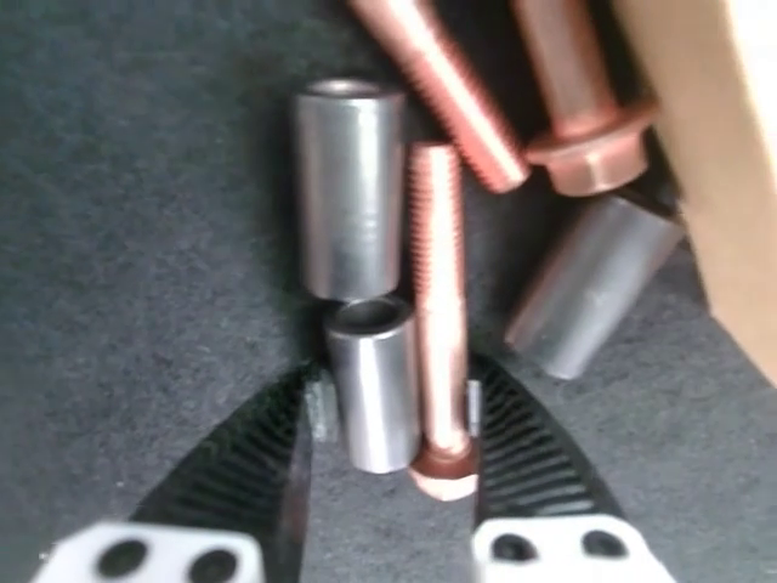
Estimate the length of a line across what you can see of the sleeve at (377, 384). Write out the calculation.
Real size ≈ 1.6 cm
Endpoints: (338, 387), (417, 382)
Size in pixels = sqrt((417 - 338)^2 + (387 - 382)^2) = 79 px
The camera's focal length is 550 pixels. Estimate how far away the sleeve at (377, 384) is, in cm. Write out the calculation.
Depth = focal length * real size / size in pixels = 550 * 1.6 / 79 = 11.1 cm
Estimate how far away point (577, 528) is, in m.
0.08
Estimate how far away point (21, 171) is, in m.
0.10
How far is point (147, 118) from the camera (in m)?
0.10
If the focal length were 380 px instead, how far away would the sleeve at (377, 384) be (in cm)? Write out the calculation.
Depth = focal length * real size / size in pixels = 380 * 1.6 / 79 = 7.7 cm
